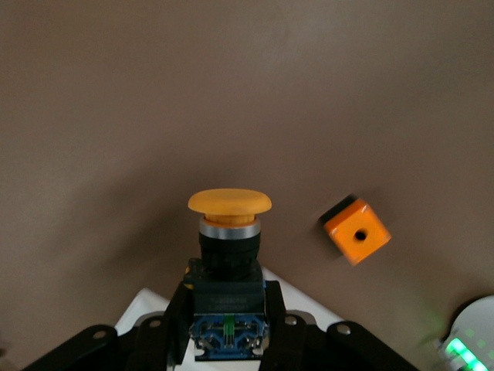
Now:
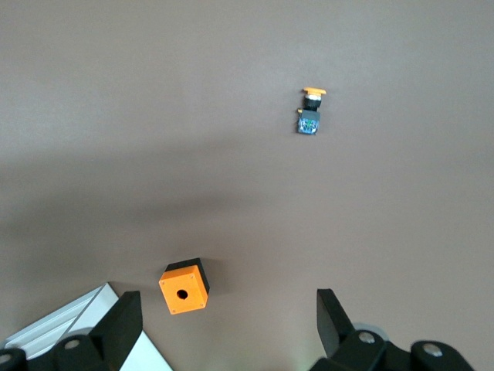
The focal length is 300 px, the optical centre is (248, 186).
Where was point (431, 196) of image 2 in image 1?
out of view
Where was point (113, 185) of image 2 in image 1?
[231, 151]
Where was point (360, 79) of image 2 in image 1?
out of view
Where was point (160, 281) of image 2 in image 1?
[333, 231]
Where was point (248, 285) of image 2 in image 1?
[415, 201]
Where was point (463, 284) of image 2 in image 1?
out of view
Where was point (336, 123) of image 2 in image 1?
out of view
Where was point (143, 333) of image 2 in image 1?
[318, 305]
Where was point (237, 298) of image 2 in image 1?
[407, 222]
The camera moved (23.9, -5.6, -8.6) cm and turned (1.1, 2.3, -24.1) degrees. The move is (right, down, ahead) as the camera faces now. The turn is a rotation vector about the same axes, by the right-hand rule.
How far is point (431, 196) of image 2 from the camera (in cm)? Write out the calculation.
In image 1: out of view, so can't triangulate
Depth ≈ 57.0 cm
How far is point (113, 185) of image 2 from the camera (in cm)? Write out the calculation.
In image 1: (231, 151)
Lens distortion: small
With the camera's turn undone = (231, 151) rotated by (-1.1, -2.3, 24.1) degrees = (234, 150)
Disparity in x = 234 - 113 = 121 px
Pixels from centre = 234 - 248 = -14 px
Depth = (focal length · move right - pixels from centre · move ahead) / disparity = (300 · 23.9 - (-14) · (-8.6)) / 121 = (7170 - 120.4) / 121 = 7049.6 / 121 = 58.3 cm
